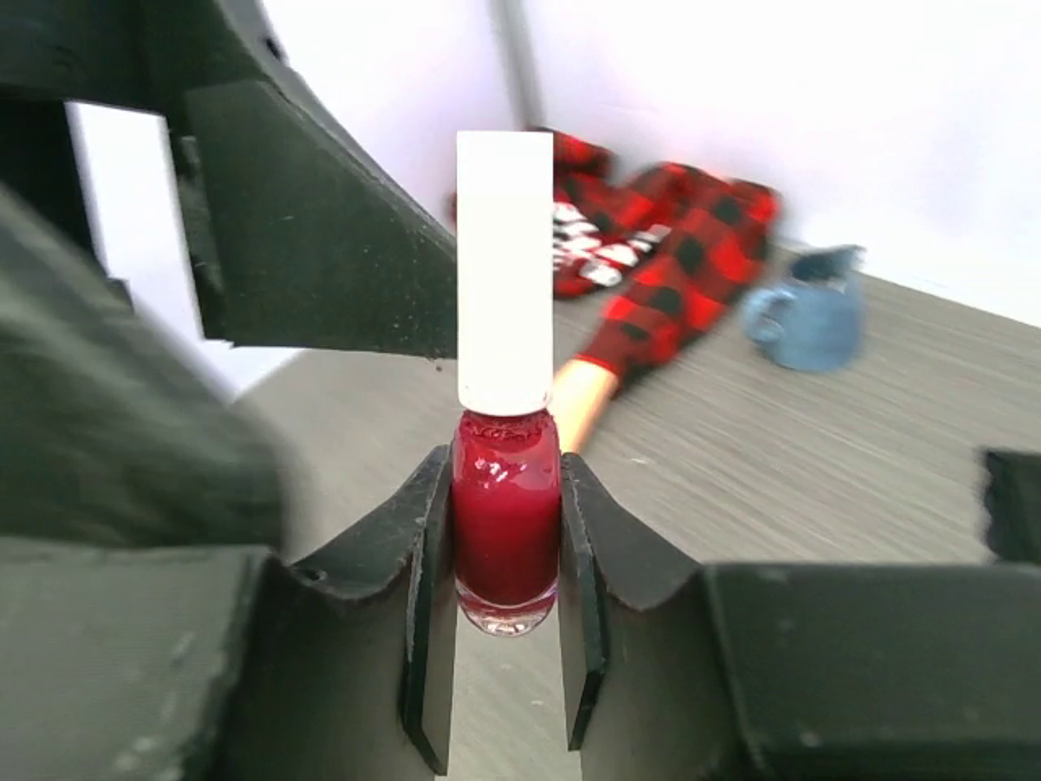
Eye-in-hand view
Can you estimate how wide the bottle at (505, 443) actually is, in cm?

1.5 centimetres

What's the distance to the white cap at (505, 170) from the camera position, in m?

0.092 metres

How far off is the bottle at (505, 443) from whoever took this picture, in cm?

10.5 centimetres

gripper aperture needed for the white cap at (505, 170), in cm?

1.4 centimetres

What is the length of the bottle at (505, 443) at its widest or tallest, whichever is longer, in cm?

8.8 centimetres

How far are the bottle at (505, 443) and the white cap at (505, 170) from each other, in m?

0.043 metres

